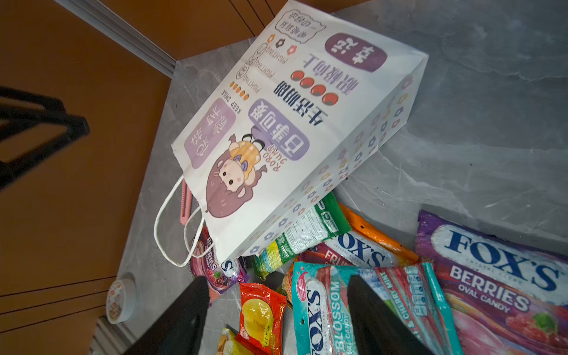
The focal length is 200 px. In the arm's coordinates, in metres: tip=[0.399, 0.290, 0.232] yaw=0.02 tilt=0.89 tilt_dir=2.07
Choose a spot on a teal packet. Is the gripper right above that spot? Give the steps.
Teal packet: pixel (320, 282)
Where the gripper would land: (349, 253)
Gap right in the image ≈ -0.035 m
Gap up in the image ≈ -0.032 m
Image right, in the arm's axes = (cos(yaw), sin(yaw)) = (cos(0.02), sin(0.02)) = (1.000, 0.020)
Image up, in the arm's axes = (-sin(yaw), cos(yaw)) = (-0.020, 1.000)
Move = gap right × image right + gap up × image up = -0.035 × (1.000, 0.020) + (-0.032) × (-0.020, 1.000) = (-0.034, -0.033) m
New position = tip + move = (0.399, 0.290) + (-0.034, -0.033) = (0.365, 0.257) m
Length of the move = √((-0.034)² + (-0.033)²) = 0.047 m
Lined up (within 0.02 m)? 0.047 ≥ 0.02, so no
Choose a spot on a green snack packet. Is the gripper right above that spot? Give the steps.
Green snack packet: pixel (322, 223)
Where the gripper would land: (349, 253)
Gap right in the image ≈ -0.030 m
Gap up in the image ≈ 0.035 m
Image right, in the arm's axes = (cos(yaw), sin(yaw)) = (cos(0.02), sin(0.02)) = (1.000, 0.020)
Image up, in the arm's axes = (-sin(yaw), cos(yaw)) = (-0.020, 1.000)
Move = gap right × image right + gap up × image up = -0.030 × (1.000, 0.020) + 0.035 × (-0.020, 1.000) = (-0.031, 0.034) m
New position = tip + move = (0.399, 0.290) + (-0.031, 0.034) = (0.368, 0.324) m
Length of the move = √((-0.031)² + 0.034²) = 0.046 m
Lined up (within 0.02 m)? 0.046 ≥ 0.02, so no
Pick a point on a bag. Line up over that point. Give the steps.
Bag: pixel (312, 100)
Where the gripper would land: (349, 253)
Gap right in the image ≈ -0.001 m
Gap up in the image ≈ 0.145 m
Image right, in the arm's axes = (cos(yaw), sin(yaw)) = (cos(0.02), sin(0.02)) = (1.000, 0.020)
Image up, in the arm's axes = (-sin(yaw), cos(yaw)) = (-0.020, 1.000)
Move = gap right × image right + gap up × image up = -0.001 × (1.000, 0.020) + 0.145 × (-0.020, 1.000) = (-0.004, 0.145) m
New position = tip + move = (0.399, 0.290) + (-0.004, 0.145) = (0.395, 0.435) m
Length of the move = √((-0.004)² + 0.145²) = 0.145 m
Lined up before the move (within 0.02 m)? 0.145 ≥ 0.02, so no
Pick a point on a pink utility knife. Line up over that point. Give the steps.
Pink utility knife: pixel (186, 207)
Where the gripper would land: (349, 253)
Gap right in the image ≈ -0.357 m
Gap up in the image ≈ 0.080 m
Image right, in the arm's axes = (cos(yaw), sin(yaw)) = (cos(0.02), sin(0.02)) = (1.000, 0.020)
Image up, in the arm's axes = (-sin(yaw), cos(yaw)) = (-0.020, 1.000)
Move = gap right × image right + gap up × image up = -0.357 × (1.000, 0.020) + 0.080 × (-0.020, 1.000) = (-0.359, 0.073) m
New position = tip + move = (0.399, 0.290) + (-0.359, 0.073) = (0.040, 0.363) m
Length of the move = √((-0.359)² + 0.073²) = 0.366 m
Lined up before the move (within 0.02 m)? 0.366 ≥ 0.02, so no
